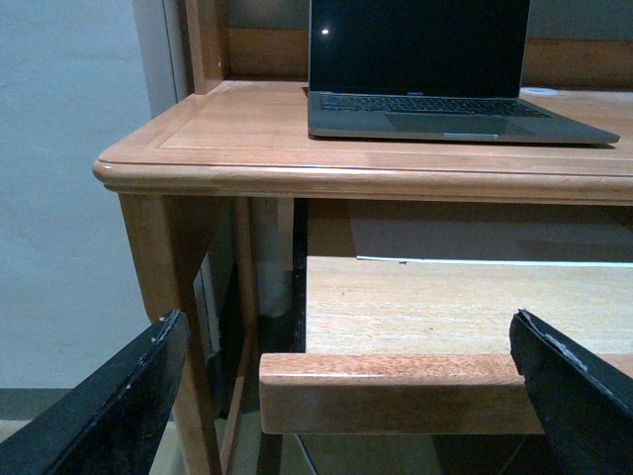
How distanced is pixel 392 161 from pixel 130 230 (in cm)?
23.7

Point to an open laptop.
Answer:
(435, 59)

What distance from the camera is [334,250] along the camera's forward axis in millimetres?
360

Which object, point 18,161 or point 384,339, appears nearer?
point 384,339

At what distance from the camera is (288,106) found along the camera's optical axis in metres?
0.52

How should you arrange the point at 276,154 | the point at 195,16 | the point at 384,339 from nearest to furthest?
1. the point at 384,339
2. the point at 276,154
3. the point at 195,16

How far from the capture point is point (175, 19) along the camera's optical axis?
585 millimetres

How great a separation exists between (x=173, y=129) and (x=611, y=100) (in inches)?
27.89

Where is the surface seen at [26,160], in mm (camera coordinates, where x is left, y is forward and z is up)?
(444, 598, 126)

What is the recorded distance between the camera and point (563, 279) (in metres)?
0.33

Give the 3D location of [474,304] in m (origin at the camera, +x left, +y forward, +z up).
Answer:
(-0.120, 0.298, -0.046)

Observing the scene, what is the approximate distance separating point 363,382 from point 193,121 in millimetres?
350

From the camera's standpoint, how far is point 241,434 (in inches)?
35.79

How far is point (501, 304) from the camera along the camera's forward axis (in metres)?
0.30

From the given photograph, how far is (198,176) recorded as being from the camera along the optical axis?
1.015 feet

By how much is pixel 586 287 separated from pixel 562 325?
68 millimetres

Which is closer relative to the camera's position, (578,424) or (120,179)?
(578,424)

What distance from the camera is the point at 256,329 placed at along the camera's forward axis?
3.486 feet
